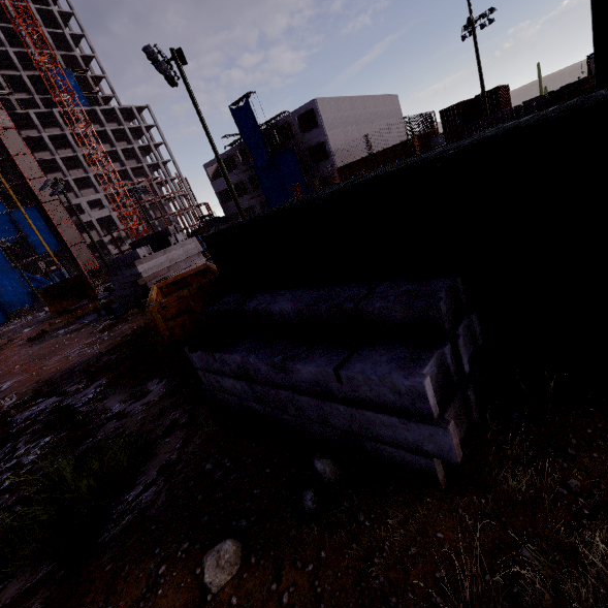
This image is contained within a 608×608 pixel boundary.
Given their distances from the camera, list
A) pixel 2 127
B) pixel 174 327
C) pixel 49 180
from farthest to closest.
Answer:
pixel 2 127 > pixel 49 180 > pixel 174 327

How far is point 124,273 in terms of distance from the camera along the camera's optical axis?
18.3 m

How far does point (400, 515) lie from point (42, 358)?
18.1 metres

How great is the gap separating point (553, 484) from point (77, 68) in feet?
346

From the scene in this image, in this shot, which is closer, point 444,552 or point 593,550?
point 593,550

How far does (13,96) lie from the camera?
6294cm

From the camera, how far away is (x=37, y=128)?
6191 centimetres

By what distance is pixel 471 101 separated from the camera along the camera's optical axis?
38.0 metres

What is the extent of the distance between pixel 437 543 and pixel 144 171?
9262 centimetres

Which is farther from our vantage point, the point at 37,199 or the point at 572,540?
the point at 37,199

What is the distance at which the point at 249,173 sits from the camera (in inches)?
2015

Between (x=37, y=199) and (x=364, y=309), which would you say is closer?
(x=364, y=309)

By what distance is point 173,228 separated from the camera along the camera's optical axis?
743 inches

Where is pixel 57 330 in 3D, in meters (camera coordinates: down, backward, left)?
(1.80, -22.56, 16.39)

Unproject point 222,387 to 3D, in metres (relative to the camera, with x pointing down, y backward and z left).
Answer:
(1.27, -5.05, 1.23)

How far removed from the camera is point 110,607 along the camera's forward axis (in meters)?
2.96

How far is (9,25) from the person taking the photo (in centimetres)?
6330

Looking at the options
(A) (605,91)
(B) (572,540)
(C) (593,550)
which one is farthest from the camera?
(A) (605,91)

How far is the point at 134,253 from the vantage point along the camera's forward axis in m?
17.5

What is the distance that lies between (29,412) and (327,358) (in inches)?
382

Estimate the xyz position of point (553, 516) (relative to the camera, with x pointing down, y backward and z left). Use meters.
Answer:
(1.59, -2.40, -1.87)

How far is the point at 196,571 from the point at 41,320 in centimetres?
4014

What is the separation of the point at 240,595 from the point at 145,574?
3.45 ft
